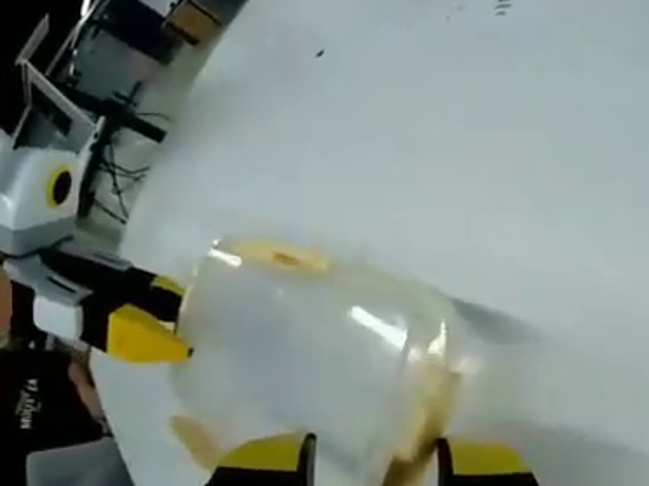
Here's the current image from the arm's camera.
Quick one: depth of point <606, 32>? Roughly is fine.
Approx. 6 in

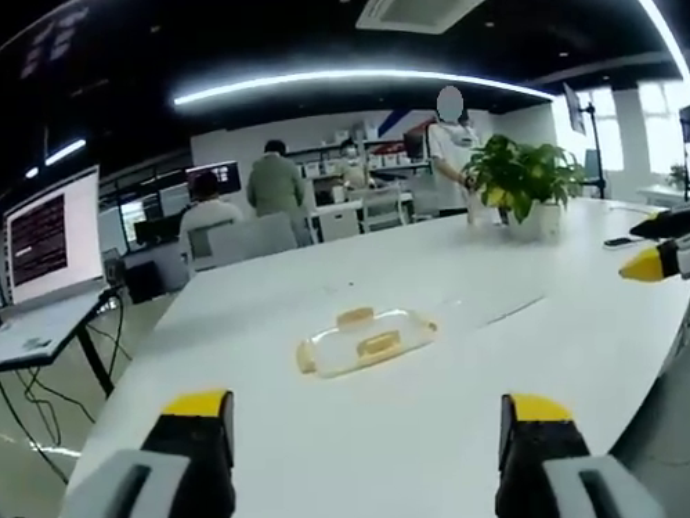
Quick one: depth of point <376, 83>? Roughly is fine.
Approx. 195 in

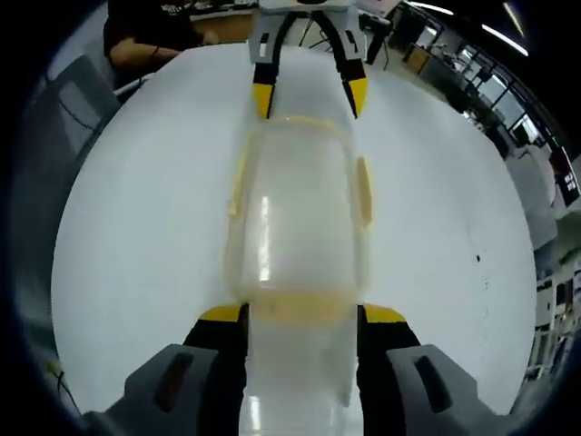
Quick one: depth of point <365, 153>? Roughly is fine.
Approx. 8 in

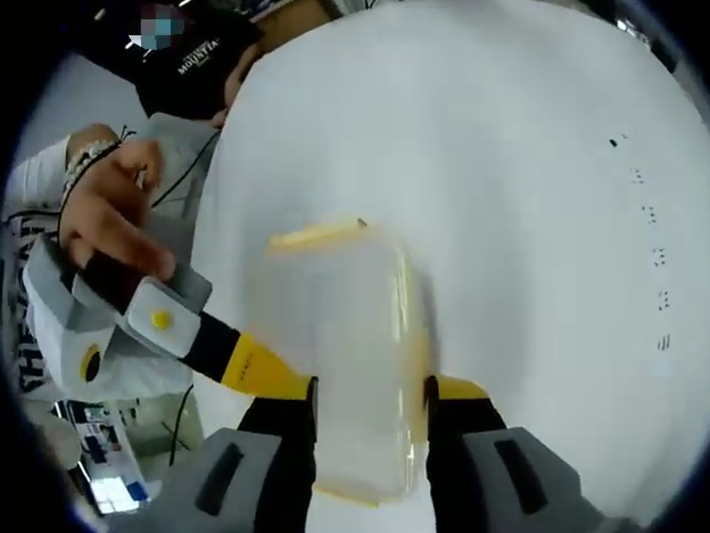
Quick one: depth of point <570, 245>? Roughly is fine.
Approx. 5 in

